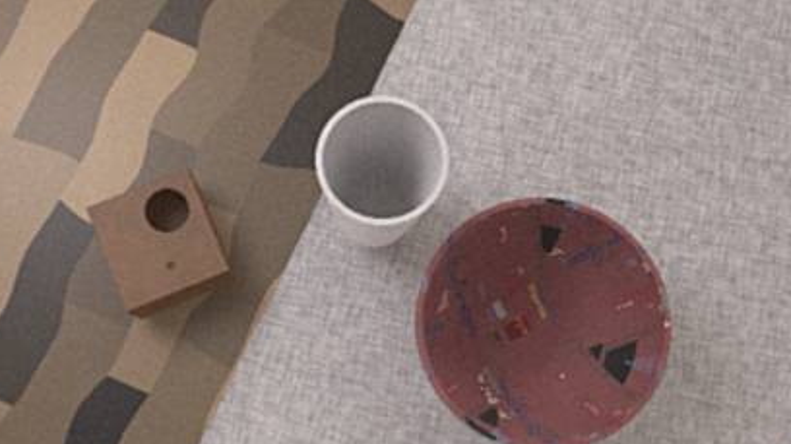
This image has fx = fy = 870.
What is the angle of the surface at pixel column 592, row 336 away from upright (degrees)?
approximately 43°
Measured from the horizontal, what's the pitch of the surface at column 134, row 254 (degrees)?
approximately 0°
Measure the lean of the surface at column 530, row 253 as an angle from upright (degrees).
approximately 39°
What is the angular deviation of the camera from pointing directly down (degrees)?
approximately 13°
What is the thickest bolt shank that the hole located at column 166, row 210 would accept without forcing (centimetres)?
approximately 3 centimeters
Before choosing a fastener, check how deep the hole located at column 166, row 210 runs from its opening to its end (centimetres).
approximately 3 centimeters
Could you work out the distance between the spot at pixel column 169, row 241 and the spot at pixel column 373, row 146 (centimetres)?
approximately 13 centimeters
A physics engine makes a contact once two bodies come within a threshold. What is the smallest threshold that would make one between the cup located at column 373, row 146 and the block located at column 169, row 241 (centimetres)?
approximately 7 centimeters
